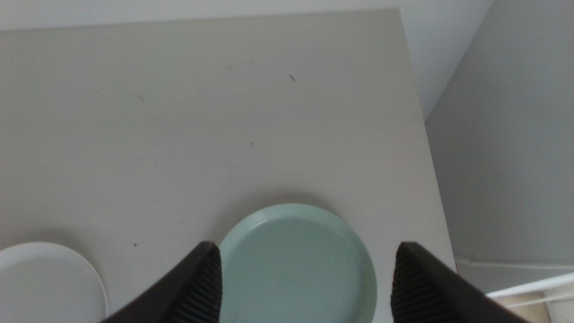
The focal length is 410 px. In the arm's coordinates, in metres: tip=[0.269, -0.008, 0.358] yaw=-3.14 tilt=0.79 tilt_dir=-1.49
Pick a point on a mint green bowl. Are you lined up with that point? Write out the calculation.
Mint green bowl: pixel (300, 279)
Going straight down, the gripper lands: below the picture
Offset right in the picture ≈ -0.018 m
Offset up in the picture ≈ 0.052 m
Picture right, in the arm's axes = (cos(yaw), sin(yaw)) = (cos(-3.14), sin(-3.14)) = (-1.000, -0.002)
Picture up, in the arm's axes = (-sin(yaw), cos(yaw)) = (0.002, -1.000)
Move = offset right × picture right + offset up × picture up = -0.018 × (-1.000, -0.002) + 0.052 × (0.002, -1.000) = (0.018, -0.052) m
Goal = tip + move = (0.269, -0.008) + (0.018, -0.052) = (0.287, -0.060) m
Distance to move = √(0.018² + (-0.052)²) = 0.055 m
Lined up (within 0.02 m)? 0.055 ≥ 0.02, so no
